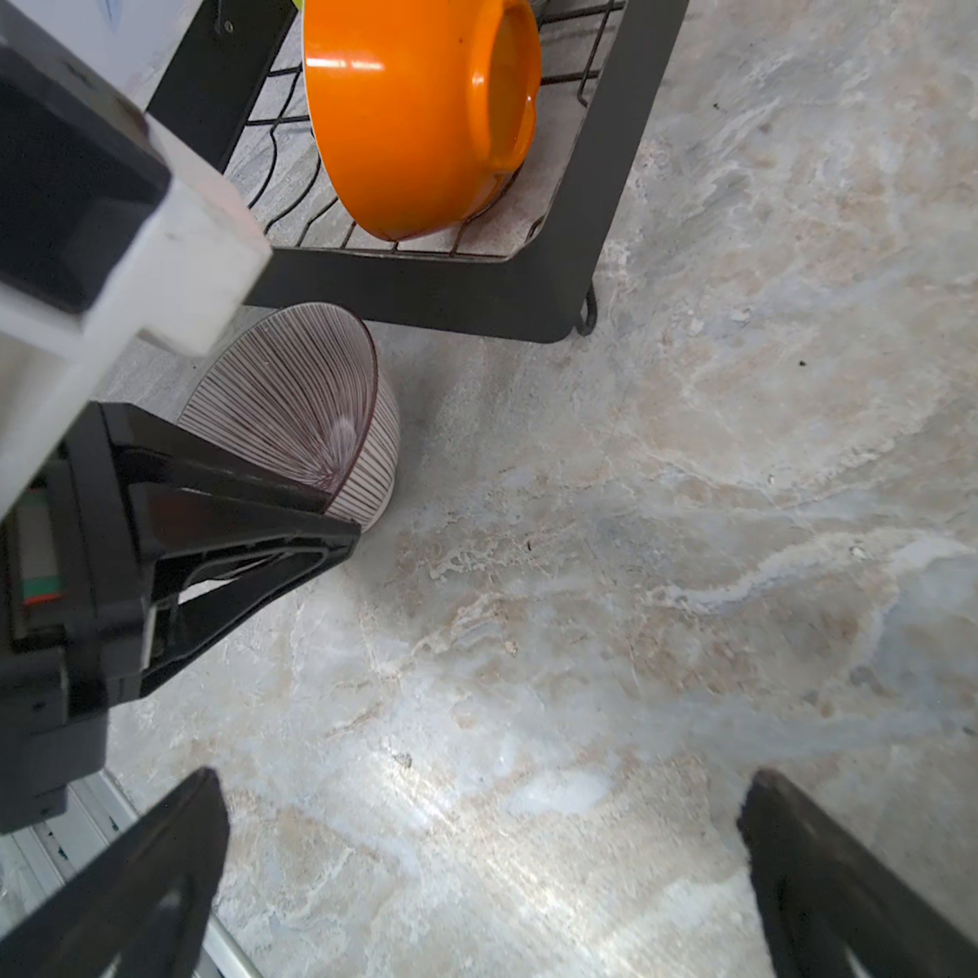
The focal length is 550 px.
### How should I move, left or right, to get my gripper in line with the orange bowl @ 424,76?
left

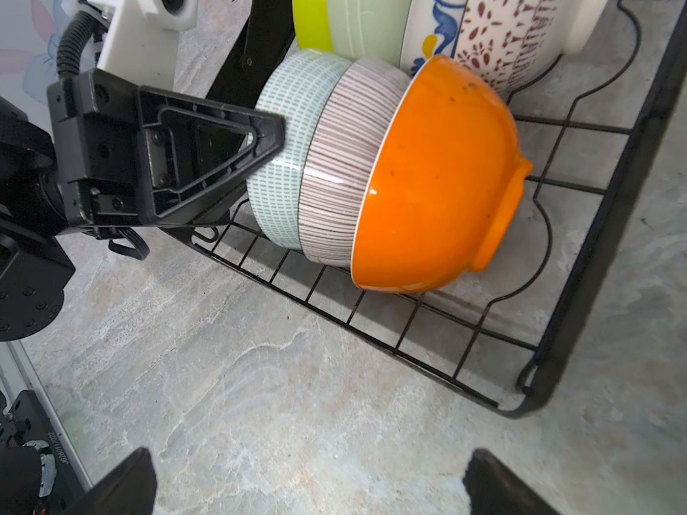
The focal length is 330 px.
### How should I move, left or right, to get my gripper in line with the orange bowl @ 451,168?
right

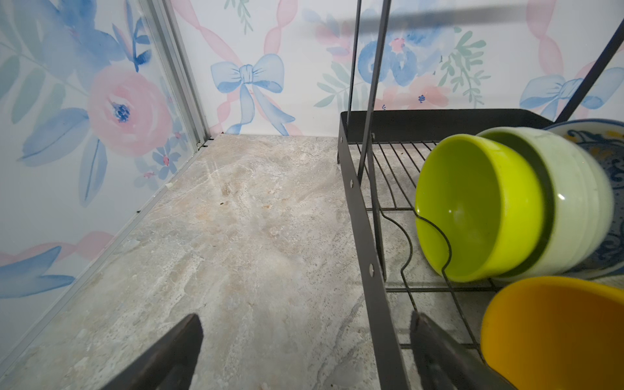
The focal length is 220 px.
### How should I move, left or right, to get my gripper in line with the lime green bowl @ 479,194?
right

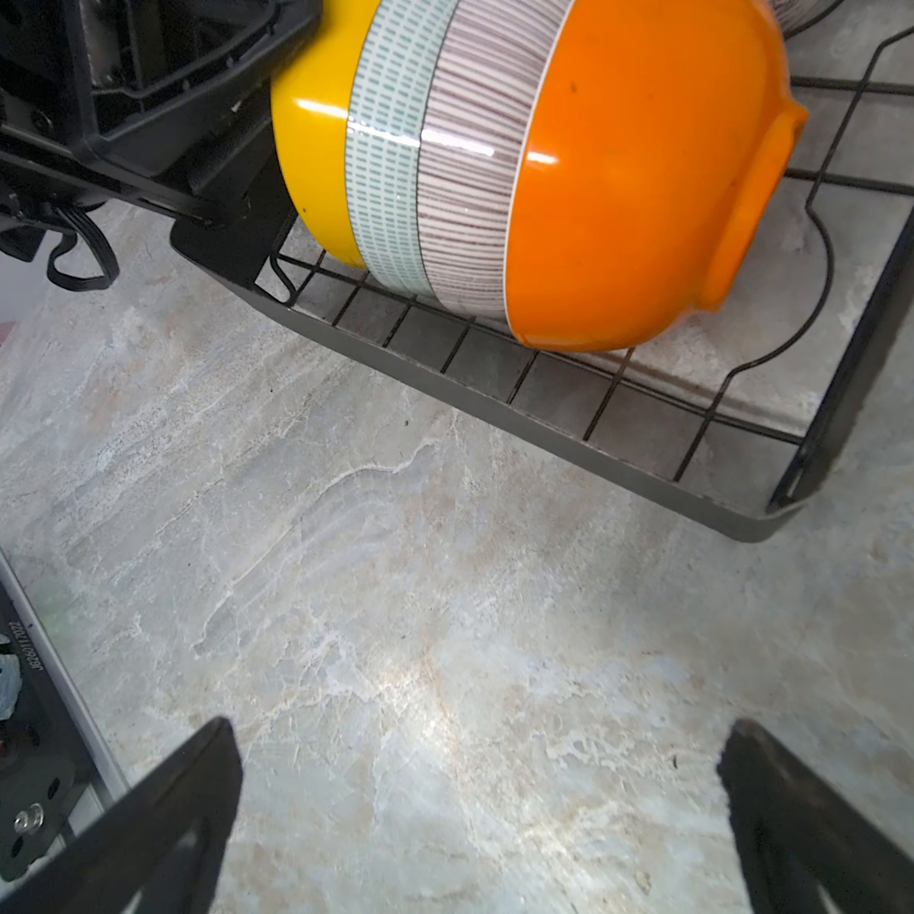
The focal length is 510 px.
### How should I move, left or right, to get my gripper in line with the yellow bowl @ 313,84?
left

